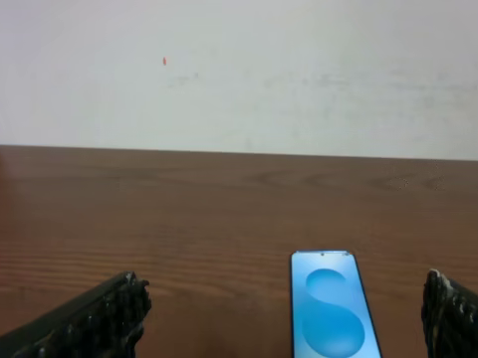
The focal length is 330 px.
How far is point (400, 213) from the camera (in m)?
0.469
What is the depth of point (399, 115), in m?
0.601
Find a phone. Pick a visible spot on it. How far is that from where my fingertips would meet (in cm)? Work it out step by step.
Where the fingertips would meet: at (285, 293), depth ≈ 9.5 cm
Phone: at (333, 327), depth ≈ 28.9 cm
Ahead = object depth − fingertip depth = 28.9 − 9.5 = 19.4 cm
Right of the fingertips ≈ 4.1 cm
Down from the fingertips ≈ 9.9 cm
Total distance = √(ahead² + right² + down²) = √(19.4² + 4.1² + 9.9²) = 22.2 cm
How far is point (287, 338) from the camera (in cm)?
28.6
